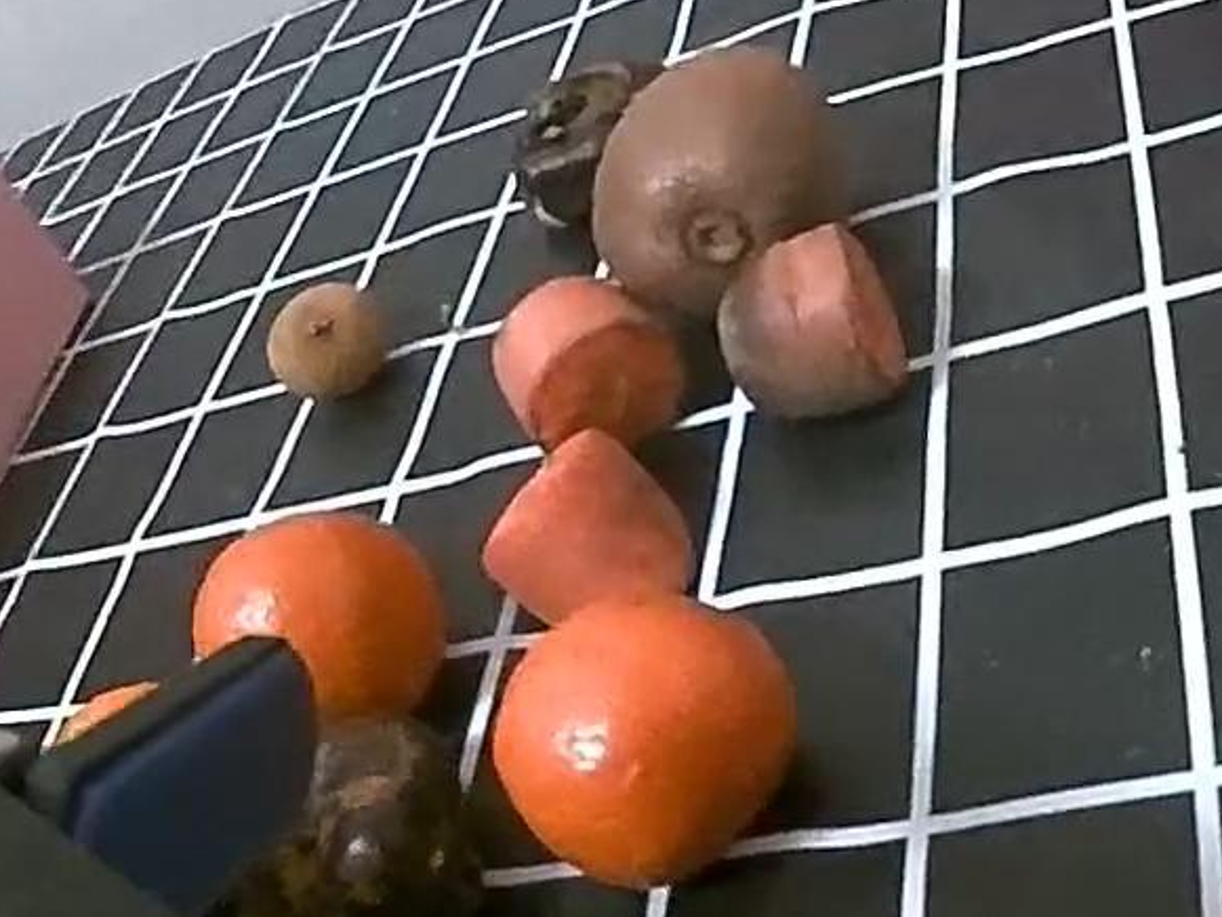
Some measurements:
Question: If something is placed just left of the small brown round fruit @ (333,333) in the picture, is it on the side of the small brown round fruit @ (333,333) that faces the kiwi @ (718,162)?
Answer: no

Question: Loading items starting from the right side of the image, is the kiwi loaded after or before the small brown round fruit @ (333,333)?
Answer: before

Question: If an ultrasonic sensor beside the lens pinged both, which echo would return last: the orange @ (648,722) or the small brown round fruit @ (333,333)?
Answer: the small brown round fruit

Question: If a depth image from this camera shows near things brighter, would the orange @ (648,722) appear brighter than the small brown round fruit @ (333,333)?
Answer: yes

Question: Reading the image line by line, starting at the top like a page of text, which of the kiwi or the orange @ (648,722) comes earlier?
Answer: the kiwi

